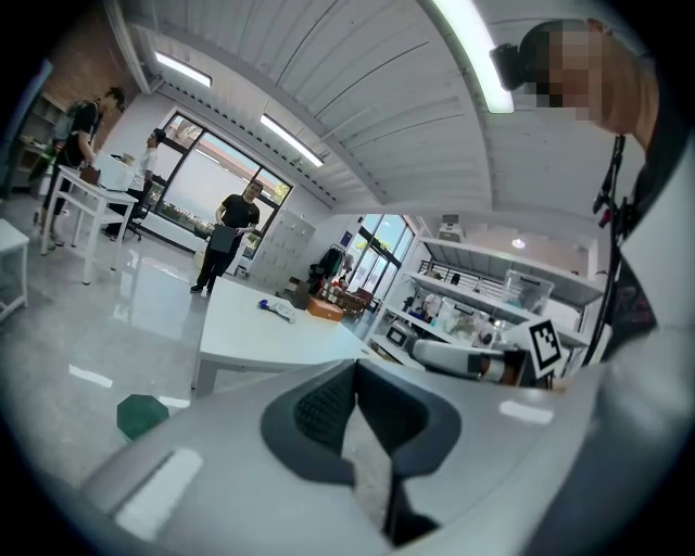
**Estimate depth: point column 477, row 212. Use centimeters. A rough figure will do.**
180 centimeters.

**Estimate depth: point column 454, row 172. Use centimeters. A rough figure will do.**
171 centimeters.

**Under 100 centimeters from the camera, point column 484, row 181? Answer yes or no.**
No.

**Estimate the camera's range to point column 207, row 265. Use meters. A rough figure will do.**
1.66 meters.

